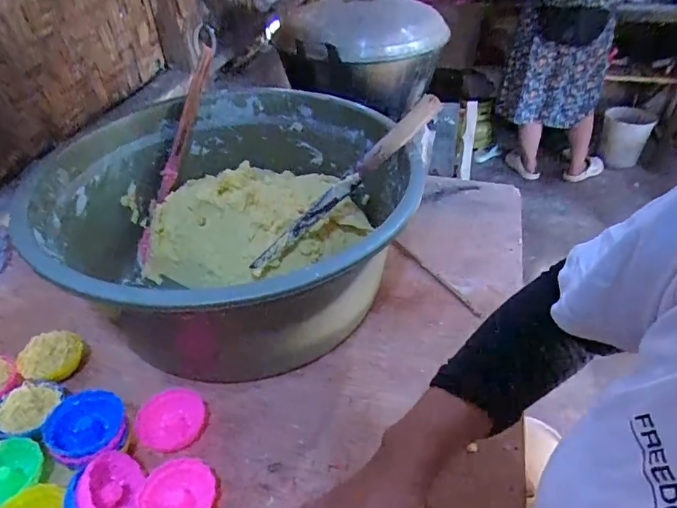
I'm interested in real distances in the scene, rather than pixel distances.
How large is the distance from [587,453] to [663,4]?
191.3 cm

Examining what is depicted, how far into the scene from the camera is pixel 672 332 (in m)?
0.24

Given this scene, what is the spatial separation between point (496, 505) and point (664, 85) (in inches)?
79.69

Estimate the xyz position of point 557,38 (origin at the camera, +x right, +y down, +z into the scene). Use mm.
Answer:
(697, -686, 1495)

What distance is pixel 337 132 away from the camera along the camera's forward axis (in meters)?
0.62

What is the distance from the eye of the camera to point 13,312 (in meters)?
0.56

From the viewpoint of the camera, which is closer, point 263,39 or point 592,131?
point 263,39

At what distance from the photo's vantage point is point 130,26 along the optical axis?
982 mm

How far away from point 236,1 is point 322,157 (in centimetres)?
94.4

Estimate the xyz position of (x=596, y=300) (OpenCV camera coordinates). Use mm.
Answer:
(175, 32, 317)

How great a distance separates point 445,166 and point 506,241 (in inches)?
28.32

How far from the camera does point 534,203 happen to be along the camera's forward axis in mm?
1933

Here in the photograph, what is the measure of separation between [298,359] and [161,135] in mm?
352

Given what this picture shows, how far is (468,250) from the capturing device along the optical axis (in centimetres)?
62.9

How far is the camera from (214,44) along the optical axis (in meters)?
1.18

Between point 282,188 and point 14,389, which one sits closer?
point 14,389

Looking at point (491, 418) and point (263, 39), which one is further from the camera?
point (263, 39)

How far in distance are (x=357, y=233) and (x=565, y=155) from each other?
178.3cm

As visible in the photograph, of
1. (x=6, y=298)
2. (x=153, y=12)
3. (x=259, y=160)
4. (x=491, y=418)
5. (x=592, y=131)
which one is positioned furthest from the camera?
(x=592, y=131)

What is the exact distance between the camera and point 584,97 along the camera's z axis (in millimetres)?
1710

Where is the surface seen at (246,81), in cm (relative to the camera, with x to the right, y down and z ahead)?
(-25.1, -47.0, 128.0)

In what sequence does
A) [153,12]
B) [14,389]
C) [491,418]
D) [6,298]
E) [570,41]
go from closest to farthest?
[491,418], [14,389], [6,298], [153,12], [570,41]

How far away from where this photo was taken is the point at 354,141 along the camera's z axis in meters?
0.60
